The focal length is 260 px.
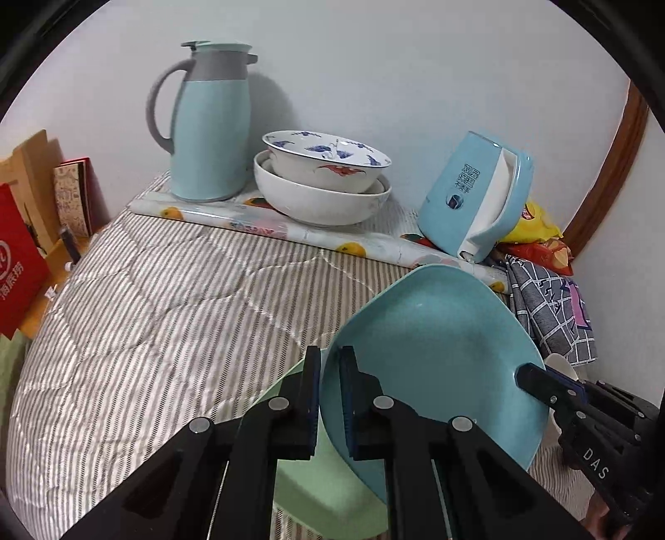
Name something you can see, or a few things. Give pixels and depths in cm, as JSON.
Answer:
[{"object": "thermos jug", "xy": [204, 125], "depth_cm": 25.1}, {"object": "quilted striped cloth", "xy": [158, 316], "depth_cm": 21.3}]

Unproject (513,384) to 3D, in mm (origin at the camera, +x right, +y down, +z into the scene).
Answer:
(133, 68, 139)

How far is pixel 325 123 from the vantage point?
36.7 centimetres

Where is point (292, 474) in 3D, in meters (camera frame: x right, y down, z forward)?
(-0.027, 0.140, 0.156)

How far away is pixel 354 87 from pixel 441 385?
0.428m

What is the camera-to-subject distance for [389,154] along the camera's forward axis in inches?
15.94

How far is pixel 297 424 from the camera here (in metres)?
0.073

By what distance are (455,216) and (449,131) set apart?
0.587 feet

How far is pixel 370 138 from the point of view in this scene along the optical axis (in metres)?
0.385

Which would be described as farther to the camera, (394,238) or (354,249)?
(394,238)

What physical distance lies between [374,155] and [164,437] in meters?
0.432

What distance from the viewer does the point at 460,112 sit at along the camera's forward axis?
327 mm

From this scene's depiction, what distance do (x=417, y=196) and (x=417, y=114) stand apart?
0.545 ft

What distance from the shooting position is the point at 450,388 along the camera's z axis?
156mm

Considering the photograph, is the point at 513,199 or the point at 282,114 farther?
the point at 282,114

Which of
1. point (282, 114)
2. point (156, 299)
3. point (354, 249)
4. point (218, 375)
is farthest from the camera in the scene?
point (282, 114)

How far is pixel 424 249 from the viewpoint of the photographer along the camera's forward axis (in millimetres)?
338

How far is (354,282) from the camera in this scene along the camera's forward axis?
300 millimetres
